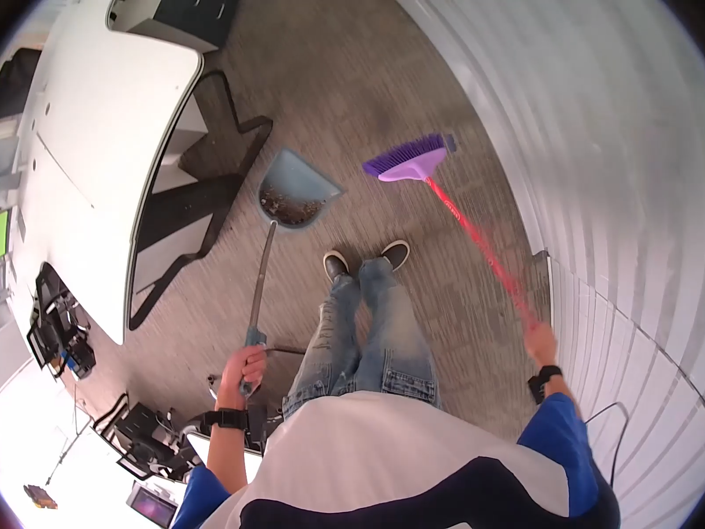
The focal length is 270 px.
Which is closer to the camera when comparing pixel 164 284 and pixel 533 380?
pixel 533 380

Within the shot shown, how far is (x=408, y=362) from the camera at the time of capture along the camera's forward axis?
1.739ft

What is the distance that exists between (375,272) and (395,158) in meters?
0.436

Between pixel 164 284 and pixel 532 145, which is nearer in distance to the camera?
pixel 532 145

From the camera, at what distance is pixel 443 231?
1165 mm

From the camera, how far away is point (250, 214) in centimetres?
122.6

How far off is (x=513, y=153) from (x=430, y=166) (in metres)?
0.469

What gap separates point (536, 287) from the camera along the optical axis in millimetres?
1183

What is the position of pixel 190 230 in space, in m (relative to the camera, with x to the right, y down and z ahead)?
(-0.744, -0.163, 1.083)

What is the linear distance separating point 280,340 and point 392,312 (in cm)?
95.5

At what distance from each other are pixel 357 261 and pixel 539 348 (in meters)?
0.880

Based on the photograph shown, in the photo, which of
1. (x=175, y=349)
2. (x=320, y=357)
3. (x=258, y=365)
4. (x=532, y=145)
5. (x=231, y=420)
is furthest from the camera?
(x=175, y=349)

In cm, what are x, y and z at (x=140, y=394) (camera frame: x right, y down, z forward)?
(-239.3, 143.6, 209.3)

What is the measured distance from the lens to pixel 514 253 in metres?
1.156

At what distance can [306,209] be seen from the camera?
0.949 metres

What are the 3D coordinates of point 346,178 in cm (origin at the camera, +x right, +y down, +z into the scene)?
(-2.7, -37.4, 113.8)

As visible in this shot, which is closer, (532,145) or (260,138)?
(532,145)

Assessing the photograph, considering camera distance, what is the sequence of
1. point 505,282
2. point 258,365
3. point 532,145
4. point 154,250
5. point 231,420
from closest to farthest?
point 231,420
point 258,365
point 532,145
point 154,250
point 505,282

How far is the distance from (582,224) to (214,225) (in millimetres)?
1585

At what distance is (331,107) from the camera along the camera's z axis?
1.040m

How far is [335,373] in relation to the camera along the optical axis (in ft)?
1.761

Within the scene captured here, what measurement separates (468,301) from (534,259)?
41.0cm

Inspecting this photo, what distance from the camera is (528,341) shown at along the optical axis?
0.486 meters
